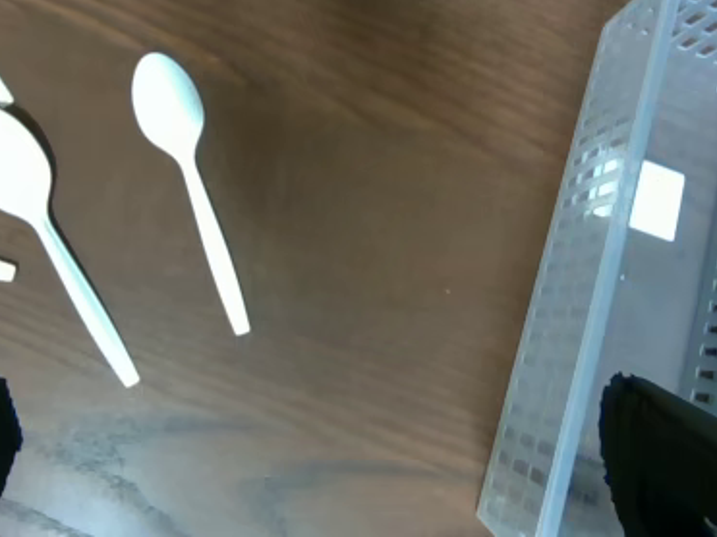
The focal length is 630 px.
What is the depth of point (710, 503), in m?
0.07
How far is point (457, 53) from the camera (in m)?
0.39
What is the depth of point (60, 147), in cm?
34.9
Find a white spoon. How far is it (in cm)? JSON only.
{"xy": [169, 111], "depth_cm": 35.8}
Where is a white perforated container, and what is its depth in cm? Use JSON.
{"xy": [696, 292], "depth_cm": 38.4}
